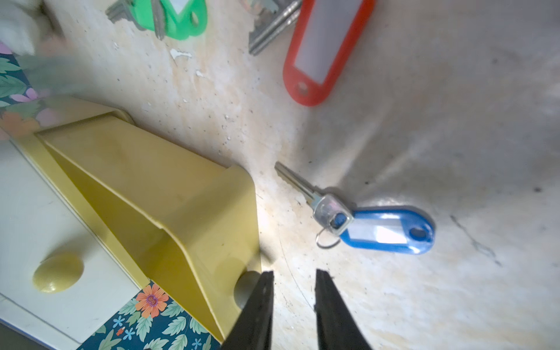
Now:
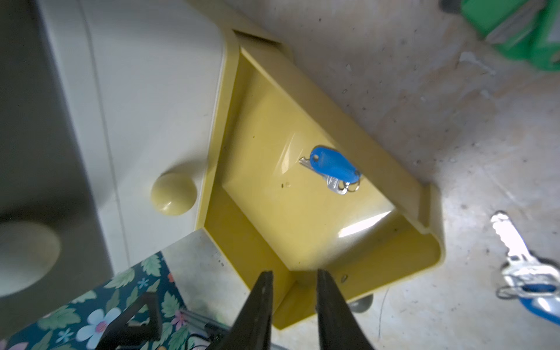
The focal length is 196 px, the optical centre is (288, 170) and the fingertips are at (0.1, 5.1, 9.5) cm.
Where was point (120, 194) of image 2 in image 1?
[5, 293]
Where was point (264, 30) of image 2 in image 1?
[105, 106]
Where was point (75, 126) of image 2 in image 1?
out of view
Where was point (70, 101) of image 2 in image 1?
out of view
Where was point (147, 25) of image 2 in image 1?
out of view
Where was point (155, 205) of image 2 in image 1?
[40, 289]
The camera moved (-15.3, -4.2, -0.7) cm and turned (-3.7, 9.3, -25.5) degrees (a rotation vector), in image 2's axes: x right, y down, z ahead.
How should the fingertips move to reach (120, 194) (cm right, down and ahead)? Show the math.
Same point in image 1: (5, 293)
Lens distortion: small
With the camera's turn undone = (5, 293) rotated by (3.7, -9.3, 25.5) degrees = (-153, 133)
Disparity in x = -153 - 120 = -273 px
Pixels from centre = -153 - 288 = -441 px
Depth = (focal length * move right - pixels from centre * move ahead) / disparity = (196 * (-15.3) - (-441) * (-0.7)) / (-273) = (-2998.8 - 308.7) / (-273) = -3307.5 / (-273) = 12.1 cm
Right of the camera = (x - centre x) * depth / focal length = (120 - 288) * 12.1 / 196 = -10.4 cm
Down from the camera = (y - centre y) * depth / focal length = (194 - 170) * 12.1 / 196 = 1.5 cm
From the fingertips = (right, down, depth) - fingertips = (-10.4, 1.5, 12.1) - (0.1, 5.1, 9.5) = (-10.5, -3.6, 2.6) cm
Between the fingers? no
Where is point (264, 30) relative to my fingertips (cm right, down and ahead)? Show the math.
Same point in image 1: (105, 106)
Lens distortion: small
With the camera's turn undone = (105, 106) rotated by (3.7, -9.3, 25.5) degrees = (89, -19)
Disparity in x = 89 - 264 = -175 px
Pixels from centre = 89 - 288 = -199 px
Depth = (focal length * move right - pixels from centre * move ahead) / disparity = (196 * (-15.3) - (-199) * (-0.7)) / (-175) = (-2998.8 - 139.3) / (-175) = -3138.1 / (-175) = 17.9 cm
Right of the camera ~ -2.2 cm
Down from the camera ~ -11.9 cm
From the fingertips = (right, down, depth) - fingertips = (-2.2, -11.9, 17.9) - (0.1, 5.1, 9.5) = (-2.3, -17.0, 8.4) cm
Between the fingers? no
